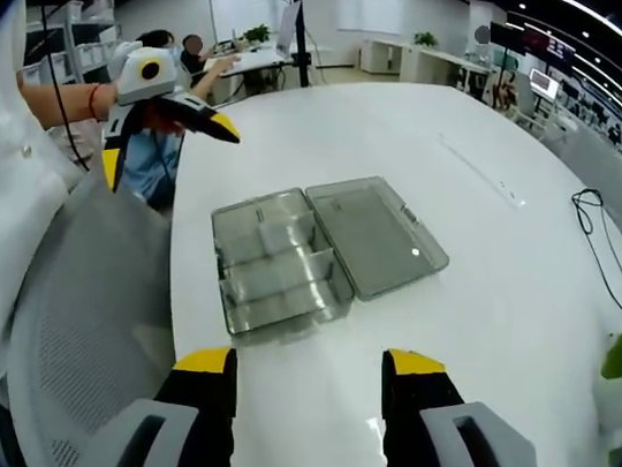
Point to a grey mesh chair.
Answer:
[91, 308]

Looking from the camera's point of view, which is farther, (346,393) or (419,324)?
(419,324)

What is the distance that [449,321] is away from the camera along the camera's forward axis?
21.9 centimetres

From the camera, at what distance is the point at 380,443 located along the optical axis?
0.146 metres

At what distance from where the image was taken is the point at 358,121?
1.764ft

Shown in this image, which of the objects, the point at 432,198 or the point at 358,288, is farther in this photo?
the point at 432,198

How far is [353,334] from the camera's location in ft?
0.721

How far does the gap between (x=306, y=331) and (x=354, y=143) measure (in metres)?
0.374

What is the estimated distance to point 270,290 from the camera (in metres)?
0.253

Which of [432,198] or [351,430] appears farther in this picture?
[432,198]

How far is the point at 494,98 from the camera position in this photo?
2.536 meters

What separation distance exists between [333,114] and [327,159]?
22.6 centimetres

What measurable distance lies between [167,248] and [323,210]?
0.232 m

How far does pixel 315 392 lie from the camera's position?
0.604ft

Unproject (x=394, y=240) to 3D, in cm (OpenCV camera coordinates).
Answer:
(9.5, 0.7, 26.6)

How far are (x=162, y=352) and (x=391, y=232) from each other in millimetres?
296

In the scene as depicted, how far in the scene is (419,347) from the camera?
0.670 ft

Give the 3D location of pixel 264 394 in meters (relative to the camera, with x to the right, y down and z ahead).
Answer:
(-0.042, 0.145, 0.183)

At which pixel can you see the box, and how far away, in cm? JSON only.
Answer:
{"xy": [287, 255], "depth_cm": 27.8}
